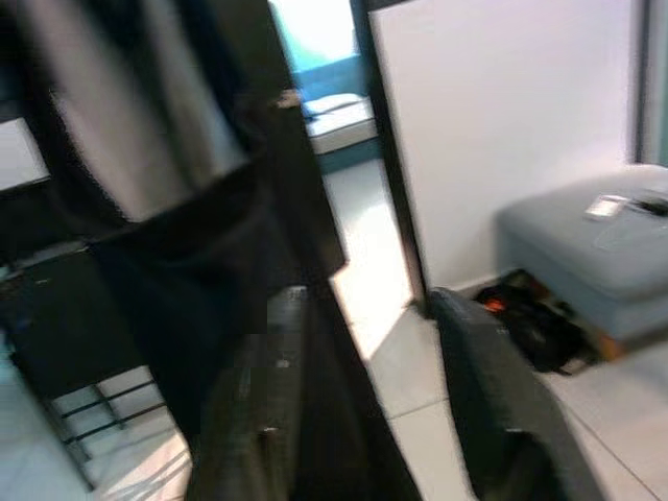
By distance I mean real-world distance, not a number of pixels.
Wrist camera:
measured distance the spot at x=480, y=366 to the spot at x=626, y=256: 41.6 in.
measured depth of the spot at x=514, y=384: 2.9 in.
farther one between the spot at x=494, y=460 and the spot at x=649, y=194: The spot at x=649, y=194.
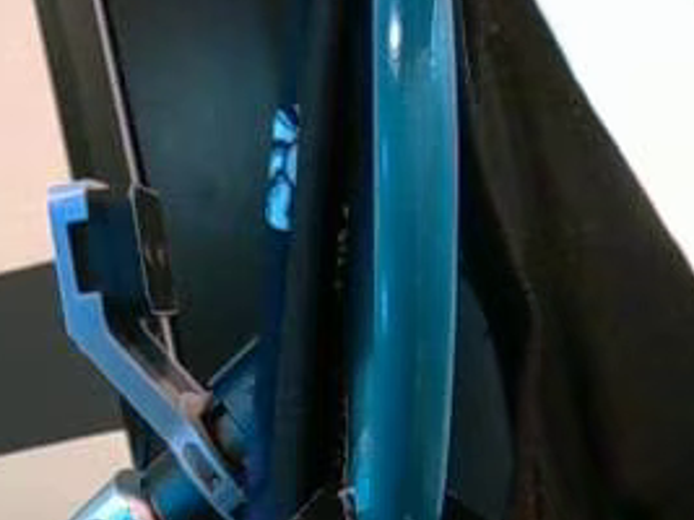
measured distance the spot at x=430, y=357 to the spot at x=401, y=102: 0.8 in.
measured depth of the spot at x=430, y=357: 3.3 in.
farther one between the spot at x=76, y=89 and the spot at x=378, y=479: The spot at x=76, y=89.
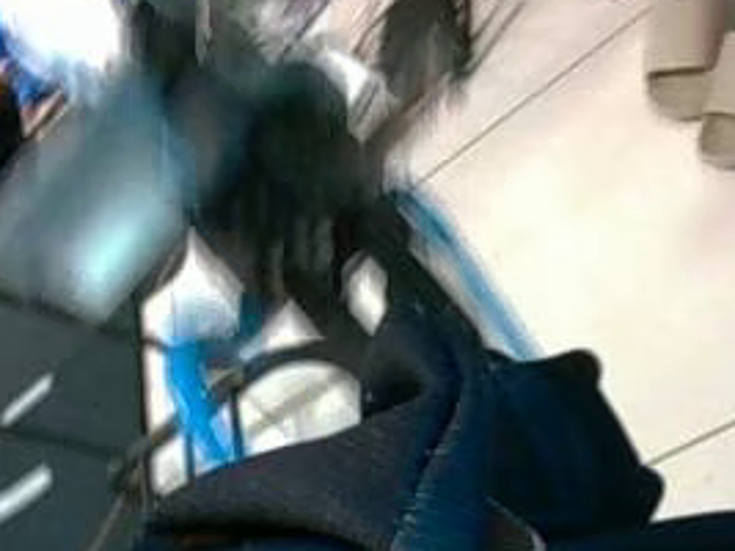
measured distance the shirt @ x=414, y=544 to the spot at x=276, y=500: 0.5 in.
measured depth of the shirt @ x=414, y=544: 3.1 in.
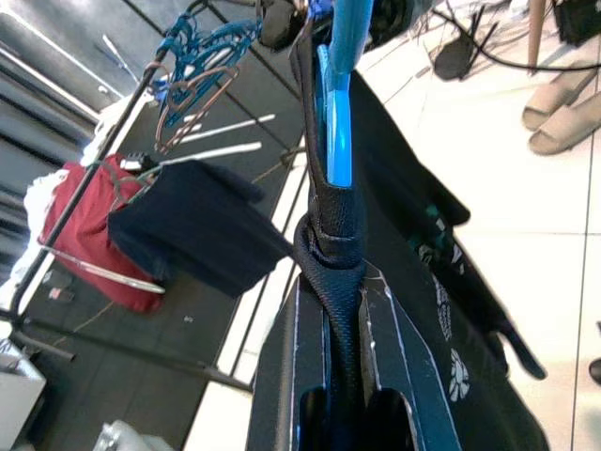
measured distance the spot at x=433, y=399 to the spot at x=152, y=256: 40.7 in.
measured depth of the spot at x=427, y=379: 2.6 in.
